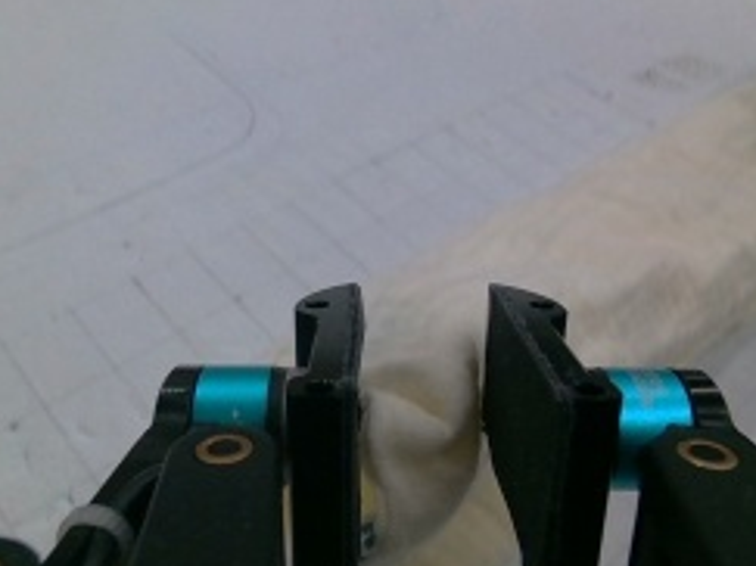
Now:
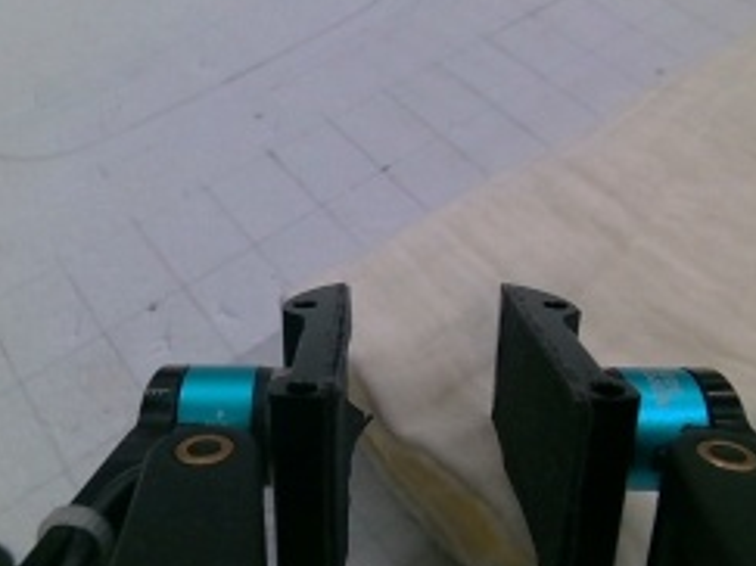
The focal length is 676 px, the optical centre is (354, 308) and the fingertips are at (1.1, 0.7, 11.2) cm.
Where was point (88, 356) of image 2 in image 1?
out of view
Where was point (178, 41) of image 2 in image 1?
[56, 168]
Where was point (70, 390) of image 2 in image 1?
out of view
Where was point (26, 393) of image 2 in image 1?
out of view
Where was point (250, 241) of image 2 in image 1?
[111, 364]
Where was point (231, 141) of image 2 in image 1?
[100, 267]
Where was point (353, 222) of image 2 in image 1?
[206, 348]
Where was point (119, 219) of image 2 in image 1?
out of view
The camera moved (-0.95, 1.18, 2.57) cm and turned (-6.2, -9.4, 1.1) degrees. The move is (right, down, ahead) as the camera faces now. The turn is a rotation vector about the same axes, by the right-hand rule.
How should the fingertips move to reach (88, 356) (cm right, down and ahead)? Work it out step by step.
Same point in image 1: out of view, so can't triangulate
Depth ≈ 14.2 cm
Right of the camera = (x - centre x) * depth / focal length = (88 - 354) * 14.2 / 676 = -5.6 cm
Down from the camera = (y - centre y) * depth / focal length = (356 - 308) * 14.2 / 676 = 1.0 cm
From the fingertips = (right, down, depth) - fingertips = (-5.6, 1.0, 14.2) - (1.1, 0.7, 11.2) = (-6.7, 0.3, 3.0) cm
Between the fingers? no
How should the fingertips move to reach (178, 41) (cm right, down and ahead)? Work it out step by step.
Same point in image 1: (56, 168)
Lens distortion: small
With the camera's turn undone = (56, 168) rotated by (6.2, 9.4, -1.1) degrees = (171, 104)
Disparity in y = 104 - 41 = 63 px
Pixels from centre = 104 - 308 = -204 px
Depth = (focal length * move down - pixels from centre * move ahead) / disparity = (676 * 1.18 - (-204) * 2.57) / 63 = (797.68 - (-524.28)) / 63 = 1321.96 / 63 = 21.0 cm
Right of the camera = (x - centre x) * depth / focal length = (178 - 354) * 21.0 / 676 = -5.5 cm
Down from the camera = (y - centre y) * depth / focal length = (41 - 308) * 21.0 / 676 = -8.3 cm
From the fingertips = (right, down, depth) - fingertips = (-5.5, -8.3, 21.0) - (1.1, 0.7, 11.2) = (-6.6, -9.0, 9.8) cm
Between the fingers? no
